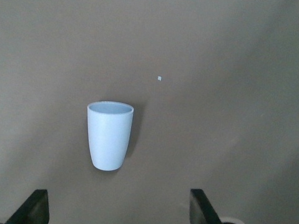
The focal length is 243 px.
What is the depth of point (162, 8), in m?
0.425
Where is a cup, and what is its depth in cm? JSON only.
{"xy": [109, 135], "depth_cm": 40.2}
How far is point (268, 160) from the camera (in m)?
0.499
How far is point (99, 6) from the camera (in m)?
0.415
